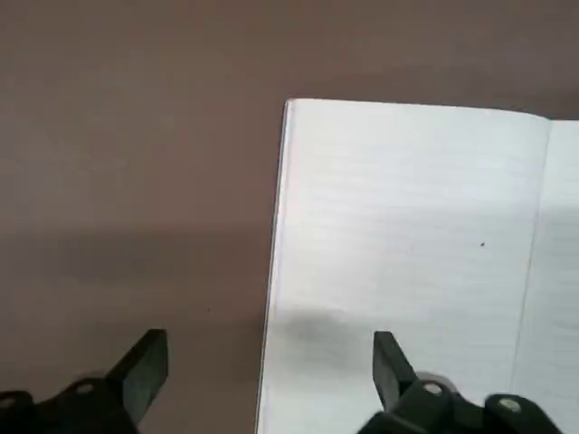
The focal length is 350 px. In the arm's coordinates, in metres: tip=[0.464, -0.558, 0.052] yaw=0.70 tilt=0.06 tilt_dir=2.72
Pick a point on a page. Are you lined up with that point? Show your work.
Page: pixel (545, 379)
Going straight down, the gripper lands at: (281, 299)
Offset right in the image: about 0.156 m
Offset up in the image: about -0.046 m
Image right, in the arm's axes = (cos(yaw), sin(yaw)) = (cos(0.70), sin(0.70)) = (0.765, 0.644)
Image up, in the arm's axes = (-sin(yaw), cos(yaw)) = (-0.644, 0.765)
Move = offset right * image right + offset up * image up = 0.156 * (0.765, 0.644) + (-0.046) * (-0.644, 0.765) = (0.149, 0.065) m
Goal = tip + move = (0.464, -0.558) + (0.149, 0.065) = (0.613, -0.493) m
Length of the move = sqrt(0.149^2 + 0.065^2) = 0.163 m
Lined up (within 0.02 m)? 0.163 >= 0.02, so no
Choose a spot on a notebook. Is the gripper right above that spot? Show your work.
Notebook: pixel (427, 219)
Going straight down, the gripper lands at: (281, 299)
Offset right in the image: about 0.085 m
Offset up in the image: about 0.048 m
Image right, in the arm's axes = (cos(yaw), sin(yaw)) = (cos(0.70), sin(0.70)) = (0.765, 0.644)
Image up, in the arm's axes = (-sin(yaw), cos(yaw)) = (-0.644, 0.765)
Move = offset right * image right + offset up * image up = 0.085 * (0.765, 0.644) + 0.048 * (-0.644, 0.765) = (0.034, 0.091) m
Goal = tip + move = (0.464, -0.558) + (0.034, 0.091) = (0.498, -0.467) m
Length of the move = sqrt(0.034^2 + 0.091^2) = 0.097 m
Lined up (within 0.02 m)? 0.097 >= 0.02, so no
